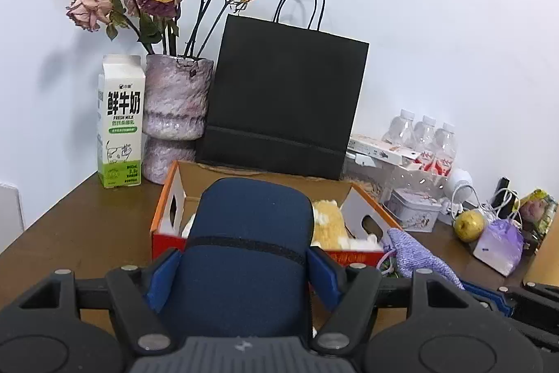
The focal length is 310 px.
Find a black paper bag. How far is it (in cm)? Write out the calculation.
Location: (285, 88)
Opposite edges: (211, 86), (354, 115)
Size in the image = sqrt((354 - 211)^2 + (115 - 86)^2) = 146 px
Physical size ≈ 25.1 cm
Depth = focal length * physical size / size in the image = 310 * 25.1 / 146 = 53.3 cm
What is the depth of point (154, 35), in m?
0.473
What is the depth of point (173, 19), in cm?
43.1
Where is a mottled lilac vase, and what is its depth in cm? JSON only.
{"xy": [176, 82], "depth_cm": 48.8}
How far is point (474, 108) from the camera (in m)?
0.586
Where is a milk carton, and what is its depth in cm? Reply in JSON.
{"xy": [122, 82], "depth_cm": 45.8}
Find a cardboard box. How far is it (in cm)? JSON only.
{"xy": [188, 179], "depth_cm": 50.8}
